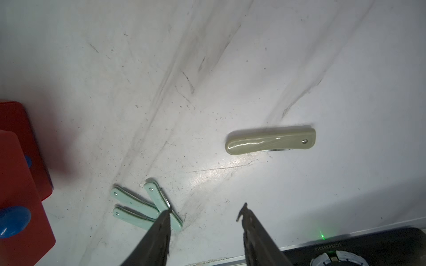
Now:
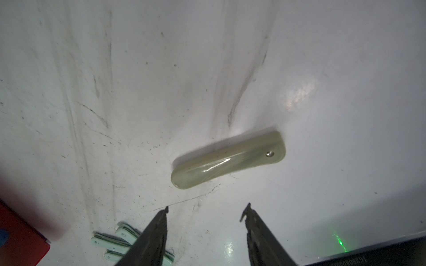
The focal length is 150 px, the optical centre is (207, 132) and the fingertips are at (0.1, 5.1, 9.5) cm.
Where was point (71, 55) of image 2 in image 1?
[196, 39]
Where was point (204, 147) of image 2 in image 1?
[258, 128]
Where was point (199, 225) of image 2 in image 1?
[223, 194]
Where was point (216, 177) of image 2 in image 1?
[260, 151]
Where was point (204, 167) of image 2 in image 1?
[256, 140]
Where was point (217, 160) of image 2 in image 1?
[268, 137]
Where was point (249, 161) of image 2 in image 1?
[289, 143]
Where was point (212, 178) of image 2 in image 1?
[258, 150]
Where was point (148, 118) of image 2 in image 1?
[228, 96]
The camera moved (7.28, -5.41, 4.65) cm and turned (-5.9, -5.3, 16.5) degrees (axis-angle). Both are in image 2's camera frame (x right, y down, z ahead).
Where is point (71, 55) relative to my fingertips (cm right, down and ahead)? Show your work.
In image 1: (196, 39)
Lens distortion: small
With the camera's turn undone = (196, 39) rotated by (5.9, 5.3, -16.5) degrees = (180, 23)
Disparity in x = 180 - 71 = 109 px
Pixels from centre = 180 - 207 = -27 px
Depth = (focal length * move right - pixels from centre * move ahead) / disparity = (150 * 7.28 - (-27) * 4.65) / 109 = (1092 - (-125.55)) / 109 = 1217.55 / 109 = 11.2 cm
Right of the camera: about -10.2 cm
Down from the camera: about -5.4 cm
From the fingertips = (right, down, depth) - fingertips = (-10.2, -5.4, 11.2) - (0.1, 5.1, 9.5) = (-10.3, -10.5, 1.7) cm
Between the fingers? no
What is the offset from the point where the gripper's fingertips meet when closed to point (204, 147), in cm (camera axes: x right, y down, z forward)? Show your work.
In image 1: (258, 128)
Lens distortion: small
With the camera's turn undone = (258, 128) rotated by (5.9, 5.3, -16.5) degrees = (269, 95)
Disparity in x = 269 - 204 = 65 px
Pixels from centre = 269 - 207 = 62 px
Depth = (focal length * move right - pixels from centre * move ahead) / disparity = (150 * 7.28 - 62 * 4.65) / 65 = (1092 - 288.3) / 65 = 803.7 / 65 = 12.4 cm
Right of the camera = (x - centre x) * depth / focal length = (204 - 207) * 12.4 / 150 = -0.2 cm
Down from the camera = (y - centre y) * depth / focal length = (147 - 132) * 12.4 / 150 = 1.2 cm
From the fingertips = (right, down, depth) - fingertips = (-0.2, 1.2, 12.4) - (0.1, 5.1, 9.5) = (-0.3, -3.9, 2.9) cm
Between the fingers? no
